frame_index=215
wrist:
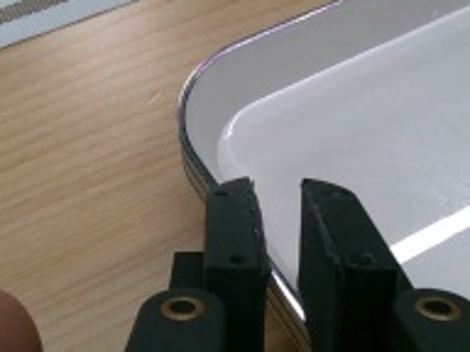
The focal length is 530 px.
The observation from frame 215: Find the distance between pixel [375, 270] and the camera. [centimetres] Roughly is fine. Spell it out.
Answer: Seven centimetres.
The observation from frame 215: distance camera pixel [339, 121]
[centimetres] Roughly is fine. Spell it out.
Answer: Sixteen centimetres.
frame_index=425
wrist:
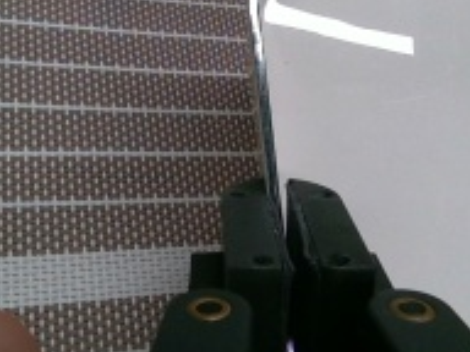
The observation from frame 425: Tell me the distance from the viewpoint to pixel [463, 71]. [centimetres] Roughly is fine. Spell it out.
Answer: Sixteen centimetres.
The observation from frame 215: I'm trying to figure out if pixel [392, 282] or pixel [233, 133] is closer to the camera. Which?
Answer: Pixel [392, 282].
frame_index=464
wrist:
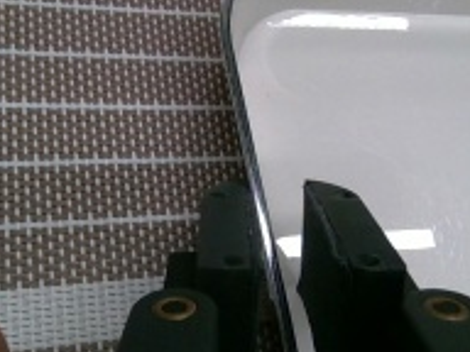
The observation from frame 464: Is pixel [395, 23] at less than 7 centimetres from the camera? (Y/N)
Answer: N.
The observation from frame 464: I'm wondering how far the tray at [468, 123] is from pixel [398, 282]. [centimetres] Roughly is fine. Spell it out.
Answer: Ten centimetres.
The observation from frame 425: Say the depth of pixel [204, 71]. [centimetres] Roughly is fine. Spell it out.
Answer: Fifteen centimetres.
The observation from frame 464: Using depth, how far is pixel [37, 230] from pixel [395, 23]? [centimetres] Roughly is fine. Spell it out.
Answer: Eleven centimetres.
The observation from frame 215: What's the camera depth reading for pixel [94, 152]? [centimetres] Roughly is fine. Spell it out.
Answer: Seventeen centimetres.
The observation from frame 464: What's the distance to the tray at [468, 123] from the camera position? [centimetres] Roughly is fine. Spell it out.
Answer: Fifteen centimetres.
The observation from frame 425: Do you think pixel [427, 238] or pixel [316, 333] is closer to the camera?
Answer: Pixel [316, 333].
